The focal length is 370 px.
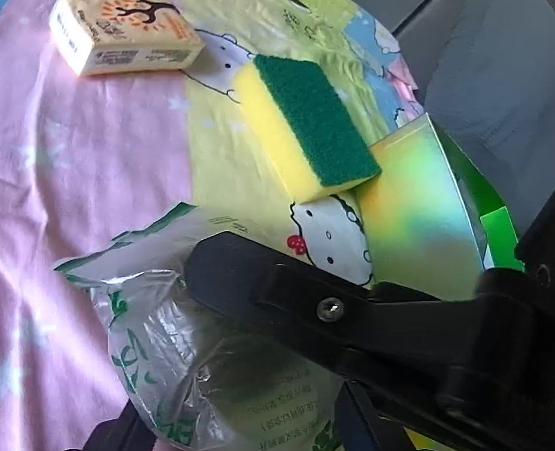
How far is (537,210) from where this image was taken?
2.419 ft

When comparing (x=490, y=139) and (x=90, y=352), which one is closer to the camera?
(x=90, y=352)

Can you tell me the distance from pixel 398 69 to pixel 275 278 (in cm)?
61.9

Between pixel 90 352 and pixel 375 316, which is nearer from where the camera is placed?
pixel 375 316

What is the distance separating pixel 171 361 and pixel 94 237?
0.065 metres

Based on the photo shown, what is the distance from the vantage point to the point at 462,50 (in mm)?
469

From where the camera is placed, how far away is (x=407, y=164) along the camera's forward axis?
0.220 m

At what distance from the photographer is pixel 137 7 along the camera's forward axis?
6.60 inches

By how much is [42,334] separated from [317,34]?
0.408 m

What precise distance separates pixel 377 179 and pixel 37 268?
0.663ft

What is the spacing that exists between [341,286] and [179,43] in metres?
0.167

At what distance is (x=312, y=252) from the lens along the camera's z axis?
19.8cm

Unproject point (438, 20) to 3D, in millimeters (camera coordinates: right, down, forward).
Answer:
(276, -365, 524)

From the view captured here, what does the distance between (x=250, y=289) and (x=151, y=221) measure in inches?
3.18

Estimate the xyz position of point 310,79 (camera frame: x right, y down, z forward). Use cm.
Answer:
(2.2, -9.4, 22.3)

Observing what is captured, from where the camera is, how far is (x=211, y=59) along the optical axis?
0.739ft

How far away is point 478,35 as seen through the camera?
0.447 m

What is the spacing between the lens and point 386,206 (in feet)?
0.748

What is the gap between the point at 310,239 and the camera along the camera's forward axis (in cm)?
20.2

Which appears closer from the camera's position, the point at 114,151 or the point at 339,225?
the point at 114,151

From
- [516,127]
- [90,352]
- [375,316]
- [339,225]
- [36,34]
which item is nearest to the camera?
[375,316]

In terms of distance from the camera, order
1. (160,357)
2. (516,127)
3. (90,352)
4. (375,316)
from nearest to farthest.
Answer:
(375,316), (160,357), (90,352), (516,127)

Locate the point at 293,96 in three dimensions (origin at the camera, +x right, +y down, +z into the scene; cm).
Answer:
(1.0, -7.5, 20.5)
